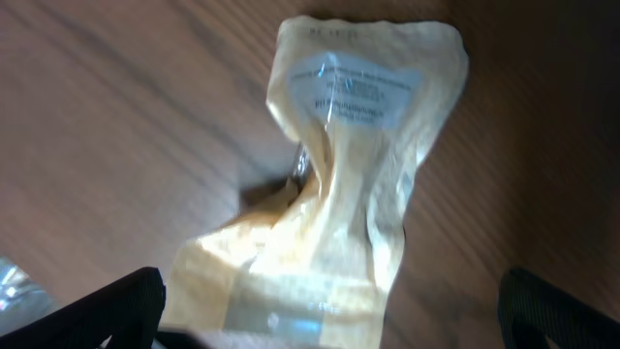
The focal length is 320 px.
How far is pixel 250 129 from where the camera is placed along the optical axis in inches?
8.71

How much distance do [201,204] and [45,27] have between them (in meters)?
0.167

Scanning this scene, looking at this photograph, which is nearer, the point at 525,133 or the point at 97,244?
the point at 525,133

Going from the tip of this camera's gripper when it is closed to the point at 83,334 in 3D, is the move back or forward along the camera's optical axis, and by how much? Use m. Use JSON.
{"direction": "back", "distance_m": 0.035}

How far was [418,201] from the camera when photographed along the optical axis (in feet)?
0.720

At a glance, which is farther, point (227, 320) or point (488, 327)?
point (488, 327)

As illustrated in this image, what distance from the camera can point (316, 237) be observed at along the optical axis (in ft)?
0.586

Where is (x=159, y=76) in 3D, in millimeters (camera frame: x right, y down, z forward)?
(-108, -70, 221)

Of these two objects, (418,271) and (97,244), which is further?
(97,244)

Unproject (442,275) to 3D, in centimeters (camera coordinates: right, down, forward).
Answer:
(9.5, 7.4, 22.9)

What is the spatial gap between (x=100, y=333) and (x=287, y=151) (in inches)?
6.57

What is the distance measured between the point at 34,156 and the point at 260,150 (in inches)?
7.18

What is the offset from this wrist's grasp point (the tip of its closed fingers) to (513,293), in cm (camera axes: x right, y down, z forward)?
(5.4, -0.2, -1.3)

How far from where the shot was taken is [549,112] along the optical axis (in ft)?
0.653

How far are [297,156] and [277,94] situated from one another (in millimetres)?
66

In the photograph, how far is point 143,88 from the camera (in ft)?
0.733

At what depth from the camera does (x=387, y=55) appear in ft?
0.536

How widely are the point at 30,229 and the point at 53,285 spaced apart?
52 millimetres

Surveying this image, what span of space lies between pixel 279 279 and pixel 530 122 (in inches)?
7.68

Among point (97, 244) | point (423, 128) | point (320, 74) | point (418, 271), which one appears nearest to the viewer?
point (320, 74)

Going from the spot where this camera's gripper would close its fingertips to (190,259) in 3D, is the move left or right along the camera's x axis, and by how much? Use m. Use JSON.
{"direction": "left", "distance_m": 0.073}

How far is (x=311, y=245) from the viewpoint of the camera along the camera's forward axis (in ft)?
0.600

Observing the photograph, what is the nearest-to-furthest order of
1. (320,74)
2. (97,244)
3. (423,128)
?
1. (320,74)
2. (423,128)
3. (97,244)

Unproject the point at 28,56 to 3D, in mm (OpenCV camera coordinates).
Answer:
(-207, -86, 228)

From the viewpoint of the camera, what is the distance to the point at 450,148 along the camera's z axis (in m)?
0.210

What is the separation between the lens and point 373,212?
0.202 metres

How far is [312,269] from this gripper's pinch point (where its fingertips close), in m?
0.110
